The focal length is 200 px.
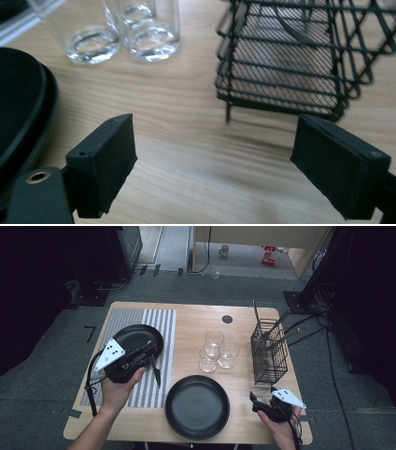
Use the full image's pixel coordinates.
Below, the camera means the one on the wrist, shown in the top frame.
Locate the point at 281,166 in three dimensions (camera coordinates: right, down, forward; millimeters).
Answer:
(57, 37, 138)

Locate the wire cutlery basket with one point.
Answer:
(284, 56)

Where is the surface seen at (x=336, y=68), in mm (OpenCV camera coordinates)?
(124, -38, 179)

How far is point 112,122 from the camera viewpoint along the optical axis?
0.080 meters

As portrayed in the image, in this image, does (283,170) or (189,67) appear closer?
(283,170)

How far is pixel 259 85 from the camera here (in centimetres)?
18.6

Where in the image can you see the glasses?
[93, 42]

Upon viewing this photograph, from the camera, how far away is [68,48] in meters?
0.219

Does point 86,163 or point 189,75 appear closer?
point 86,163

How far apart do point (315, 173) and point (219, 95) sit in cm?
8.1

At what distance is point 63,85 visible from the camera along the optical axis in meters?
0.211

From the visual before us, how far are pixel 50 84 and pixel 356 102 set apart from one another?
249 millimetres

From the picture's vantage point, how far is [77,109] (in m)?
0.187

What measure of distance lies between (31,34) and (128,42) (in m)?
0.183

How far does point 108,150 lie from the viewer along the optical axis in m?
0.068

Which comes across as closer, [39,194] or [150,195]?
[39,194]

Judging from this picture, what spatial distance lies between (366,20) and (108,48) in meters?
0.308

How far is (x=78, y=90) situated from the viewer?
0.666 ft

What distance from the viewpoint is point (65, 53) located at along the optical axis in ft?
0.755
